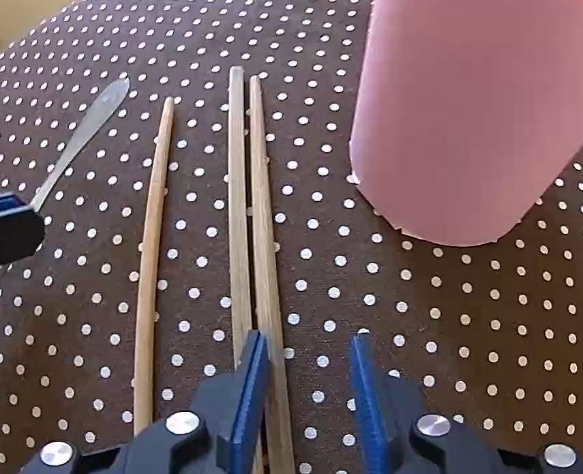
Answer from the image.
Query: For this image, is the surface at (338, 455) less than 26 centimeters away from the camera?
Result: Yep
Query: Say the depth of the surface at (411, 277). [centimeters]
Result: 14.4 centimeters
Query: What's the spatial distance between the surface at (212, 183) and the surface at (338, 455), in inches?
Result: 4.3 inches
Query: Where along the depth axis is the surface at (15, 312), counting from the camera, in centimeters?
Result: 13.7 centimeters
